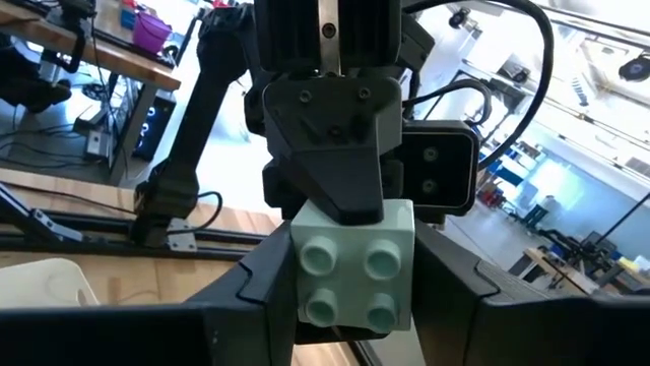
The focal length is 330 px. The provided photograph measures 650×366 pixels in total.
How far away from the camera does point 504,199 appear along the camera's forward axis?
462.5 cm

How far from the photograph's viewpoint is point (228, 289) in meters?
0.063

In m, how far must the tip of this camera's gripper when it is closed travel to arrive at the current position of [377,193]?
0.025

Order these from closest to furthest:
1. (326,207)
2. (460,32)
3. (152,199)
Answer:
(326,207), (152,199), (460,32)

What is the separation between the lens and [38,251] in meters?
0.477

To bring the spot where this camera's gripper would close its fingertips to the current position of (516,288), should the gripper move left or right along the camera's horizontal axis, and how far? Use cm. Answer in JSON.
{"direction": "right", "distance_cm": 2.6}

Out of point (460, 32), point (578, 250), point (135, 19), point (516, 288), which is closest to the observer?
point (516, 288)

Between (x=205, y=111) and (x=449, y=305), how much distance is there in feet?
1.616

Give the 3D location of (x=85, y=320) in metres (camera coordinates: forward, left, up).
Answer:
(0.035, 0.025, -0.015)

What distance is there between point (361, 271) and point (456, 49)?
180.37 inches

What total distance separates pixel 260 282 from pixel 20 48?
2.115 m

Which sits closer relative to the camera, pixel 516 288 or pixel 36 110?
pixel 516 288

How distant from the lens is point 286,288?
7.6 centimetres

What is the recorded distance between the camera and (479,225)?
13.452ft

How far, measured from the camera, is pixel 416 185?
0.187 metres

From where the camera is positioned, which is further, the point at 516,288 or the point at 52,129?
the point at 52,129

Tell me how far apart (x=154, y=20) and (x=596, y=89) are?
5006 mm

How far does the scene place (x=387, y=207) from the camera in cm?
9.5

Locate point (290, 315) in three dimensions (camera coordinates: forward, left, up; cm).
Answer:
(8.1, 0.8, -3.2)

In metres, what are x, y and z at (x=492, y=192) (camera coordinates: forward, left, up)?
(4.775, -2.426, -0.155)

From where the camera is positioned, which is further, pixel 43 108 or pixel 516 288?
pixel 43 108

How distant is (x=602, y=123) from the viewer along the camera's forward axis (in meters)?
4.126

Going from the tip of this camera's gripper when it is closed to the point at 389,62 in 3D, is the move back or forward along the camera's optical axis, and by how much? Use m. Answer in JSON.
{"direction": "forward", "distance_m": 0.043}

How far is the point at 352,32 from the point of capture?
5.85 inches

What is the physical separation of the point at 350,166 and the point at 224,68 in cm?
43.6

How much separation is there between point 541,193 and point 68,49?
16.765ft

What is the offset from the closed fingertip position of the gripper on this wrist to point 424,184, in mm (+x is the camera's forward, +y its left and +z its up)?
(77, -45, 17)
